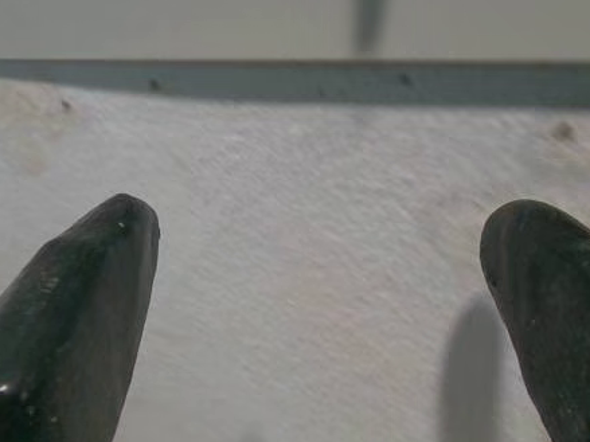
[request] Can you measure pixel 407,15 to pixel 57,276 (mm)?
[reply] Looks like 89 mm.
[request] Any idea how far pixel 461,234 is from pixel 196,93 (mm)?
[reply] Close to 90 mm.
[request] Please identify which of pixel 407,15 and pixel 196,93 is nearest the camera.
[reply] Pixel 407,15.
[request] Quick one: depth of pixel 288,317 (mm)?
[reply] The depth is 202 mm.
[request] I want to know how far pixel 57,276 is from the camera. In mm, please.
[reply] 67 mm, roughly.
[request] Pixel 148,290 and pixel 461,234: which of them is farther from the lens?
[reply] I think pixel 461,234.
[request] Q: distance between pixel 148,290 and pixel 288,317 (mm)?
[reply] It comes to 109 mm.
